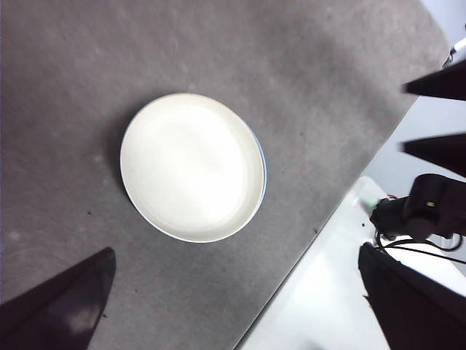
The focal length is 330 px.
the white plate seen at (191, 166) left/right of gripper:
left
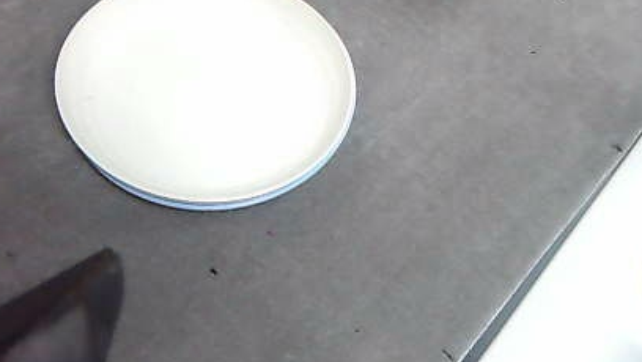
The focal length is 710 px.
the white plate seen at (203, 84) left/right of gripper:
left
